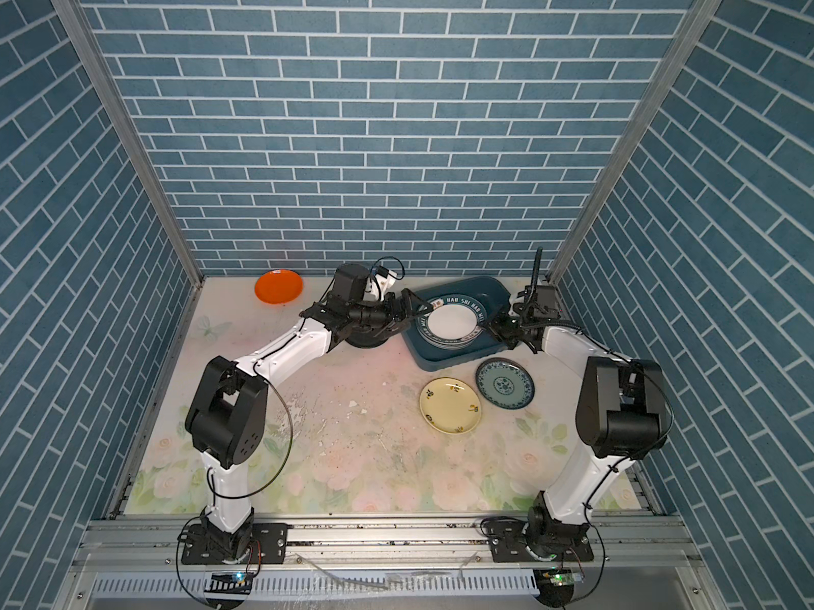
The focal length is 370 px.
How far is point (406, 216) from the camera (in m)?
1.095
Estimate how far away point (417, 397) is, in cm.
96.2
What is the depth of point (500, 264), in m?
1.252
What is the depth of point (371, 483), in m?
0.829
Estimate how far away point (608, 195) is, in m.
1.017
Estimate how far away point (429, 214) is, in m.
1.100
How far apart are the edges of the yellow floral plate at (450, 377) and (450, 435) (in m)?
0.151
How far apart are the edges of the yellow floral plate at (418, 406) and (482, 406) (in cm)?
15.7
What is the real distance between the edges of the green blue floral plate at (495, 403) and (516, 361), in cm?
13.5
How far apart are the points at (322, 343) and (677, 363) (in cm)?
74.8
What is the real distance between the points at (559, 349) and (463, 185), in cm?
54.9
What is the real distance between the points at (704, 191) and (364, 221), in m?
0.768
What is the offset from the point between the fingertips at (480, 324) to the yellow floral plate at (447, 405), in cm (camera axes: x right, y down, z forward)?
-9.8, 20.7, -4.7
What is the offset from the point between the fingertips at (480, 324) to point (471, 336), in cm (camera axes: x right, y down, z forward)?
-3.1, 3.2, -2.6
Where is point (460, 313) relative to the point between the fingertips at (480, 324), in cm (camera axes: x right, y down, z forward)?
-2.9, -2.6, 9.2
